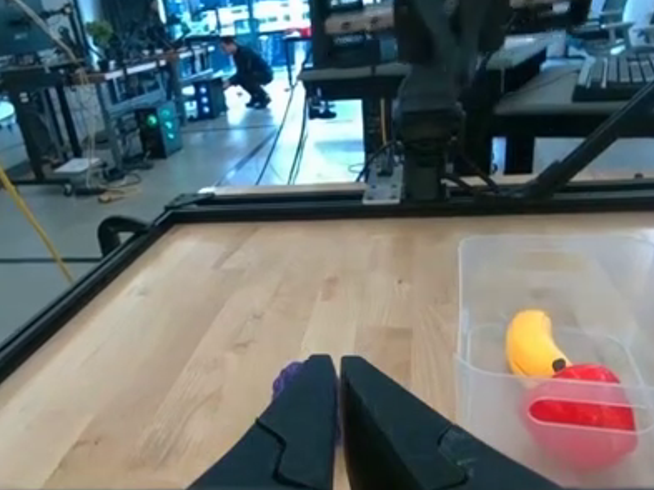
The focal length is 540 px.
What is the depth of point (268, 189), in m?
0.859
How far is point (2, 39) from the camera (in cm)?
371.5
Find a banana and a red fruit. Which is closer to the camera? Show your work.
Banana: at (536, 357), depth ≈ 36.7 cm
Red fruit: at (576, 412), depth ≈ 29.1 cm
Depths: 29.1 < 36.7
Answer: red fruit
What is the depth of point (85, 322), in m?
0.552
